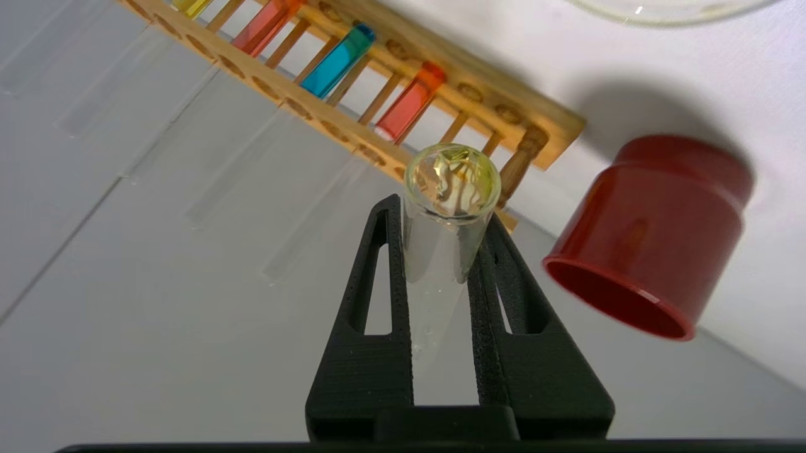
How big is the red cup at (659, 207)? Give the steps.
Physical size ≈ 11.2 cm
Opposite edges: (610, 315), (692, 139)
Apparent size = √((692 - 610)² + (315 - 139)²) = 194 px
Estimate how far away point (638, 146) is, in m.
0.225
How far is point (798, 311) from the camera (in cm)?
29.3
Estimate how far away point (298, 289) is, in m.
0.438
